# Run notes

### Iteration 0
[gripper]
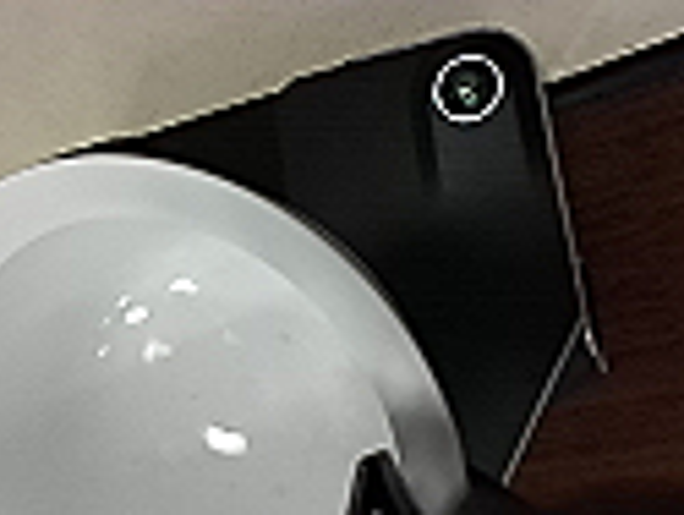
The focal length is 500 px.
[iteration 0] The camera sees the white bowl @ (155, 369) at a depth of 16.5 cm.
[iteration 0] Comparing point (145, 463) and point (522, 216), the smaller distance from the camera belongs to point (145, 463).

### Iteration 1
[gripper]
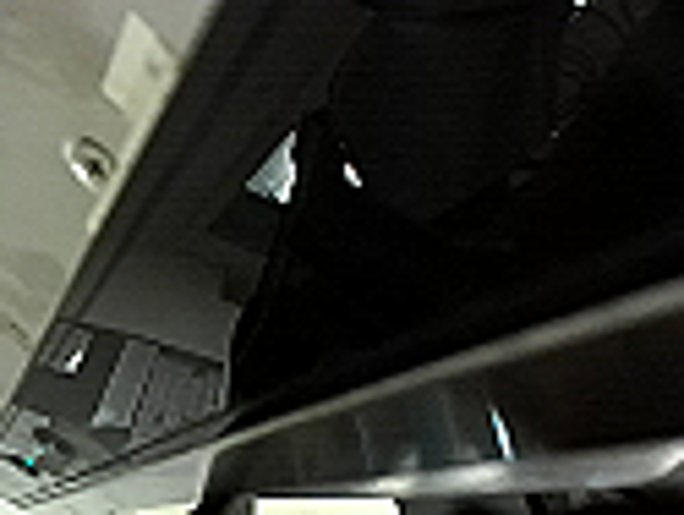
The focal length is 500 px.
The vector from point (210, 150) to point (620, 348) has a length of 16.3 cm.
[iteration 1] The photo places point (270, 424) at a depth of 25.2 cm.
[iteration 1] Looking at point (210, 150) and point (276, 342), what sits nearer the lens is point (210, 150).
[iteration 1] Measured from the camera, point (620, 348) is 12.8 cm away.
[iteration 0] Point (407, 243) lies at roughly 41.0 cm from the camera.
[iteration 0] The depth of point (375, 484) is 10.6 cm.
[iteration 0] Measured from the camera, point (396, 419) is 13.6 cm away.
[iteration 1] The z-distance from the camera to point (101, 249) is 30.0 cm.
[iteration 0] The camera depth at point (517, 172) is 38.5 cm.
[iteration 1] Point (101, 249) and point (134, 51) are 13.1 cm apart.
